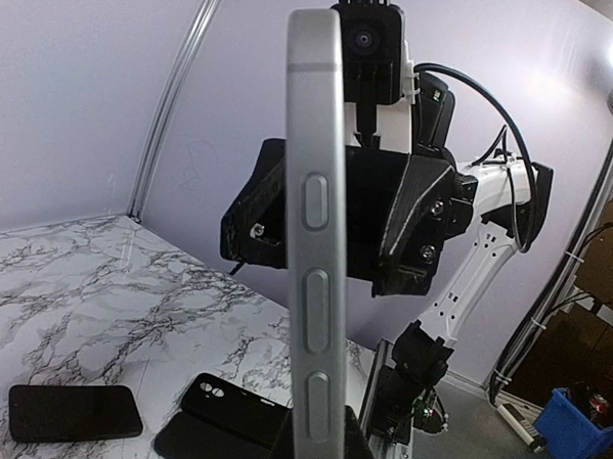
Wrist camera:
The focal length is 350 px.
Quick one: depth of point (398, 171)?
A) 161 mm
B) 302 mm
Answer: A)
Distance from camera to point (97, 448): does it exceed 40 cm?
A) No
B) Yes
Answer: A)
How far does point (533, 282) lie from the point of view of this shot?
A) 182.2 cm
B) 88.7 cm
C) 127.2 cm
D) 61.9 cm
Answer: D)
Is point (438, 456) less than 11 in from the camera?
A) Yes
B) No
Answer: B)
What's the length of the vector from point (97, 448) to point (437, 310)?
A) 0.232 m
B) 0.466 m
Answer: B)
